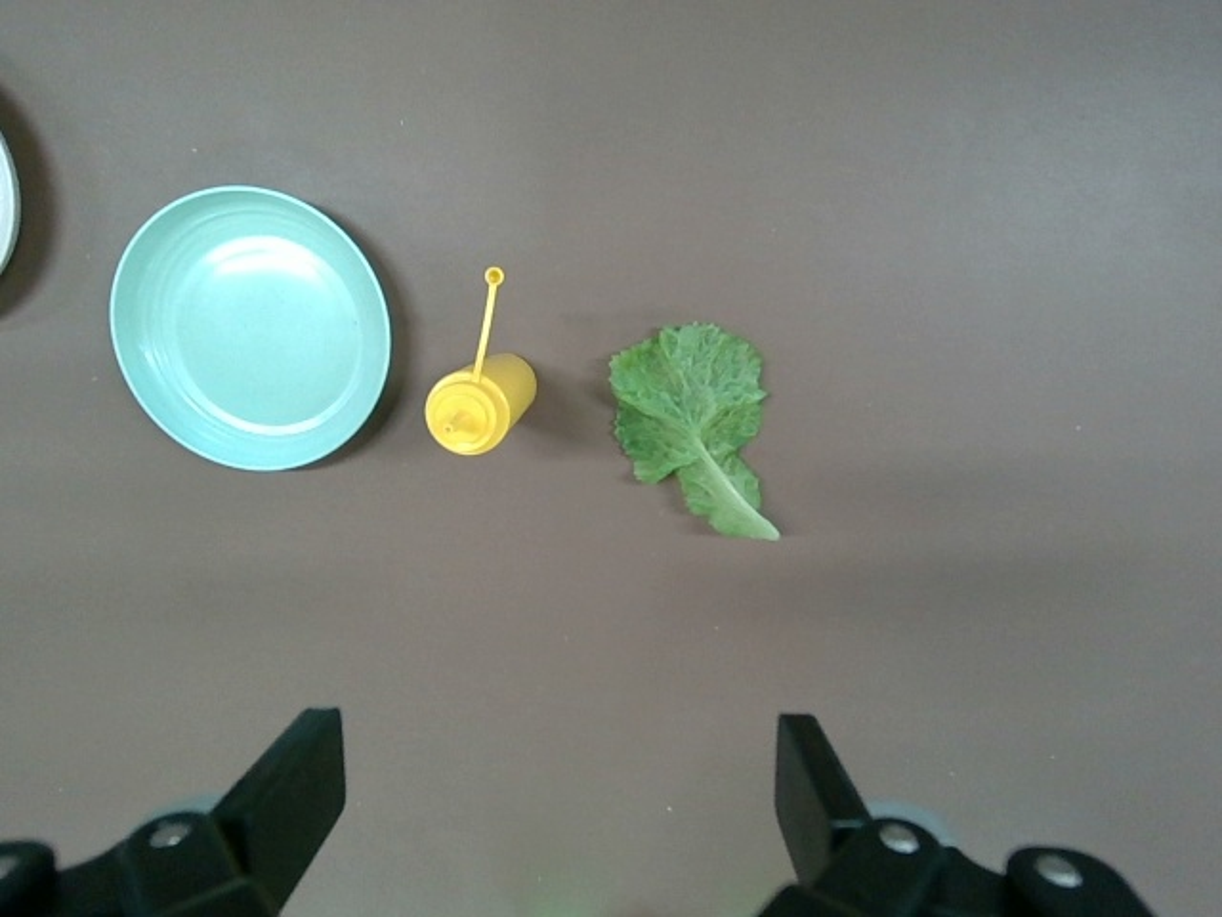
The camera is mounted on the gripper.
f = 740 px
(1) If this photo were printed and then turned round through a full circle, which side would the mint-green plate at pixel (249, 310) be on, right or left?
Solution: left
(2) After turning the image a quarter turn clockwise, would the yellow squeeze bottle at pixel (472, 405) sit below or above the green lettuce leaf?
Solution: above
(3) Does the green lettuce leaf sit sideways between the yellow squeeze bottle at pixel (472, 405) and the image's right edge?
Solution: yes
